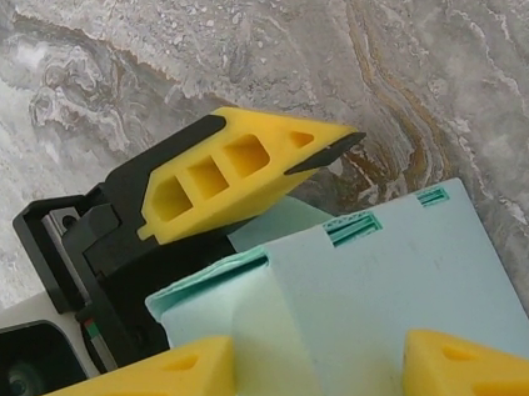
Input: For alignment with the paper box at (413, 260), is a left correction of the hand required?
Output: No.
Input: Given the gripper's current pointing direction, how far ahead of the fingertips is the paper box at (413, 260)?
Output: Approx. 32 mm.
